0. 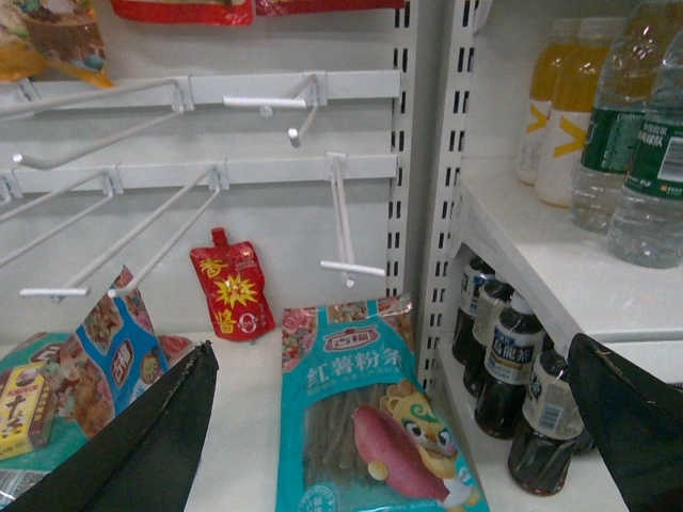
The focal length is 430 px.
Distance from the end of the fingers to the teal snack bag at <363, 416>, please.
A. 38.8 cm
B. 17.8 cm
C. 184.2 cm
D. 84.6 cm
A

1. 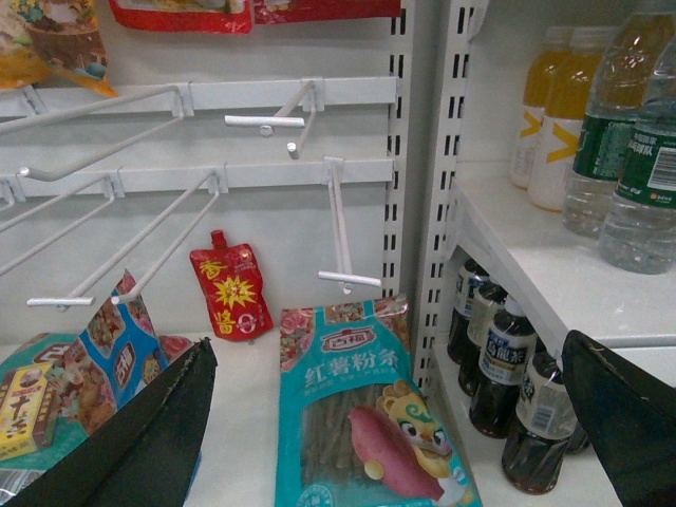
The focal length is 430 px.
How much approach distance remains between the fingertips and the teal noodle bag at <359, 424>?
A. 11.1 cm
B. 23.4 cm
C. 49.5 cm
B

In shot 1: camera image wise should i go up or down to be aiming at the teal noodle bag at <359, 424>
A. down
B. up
A

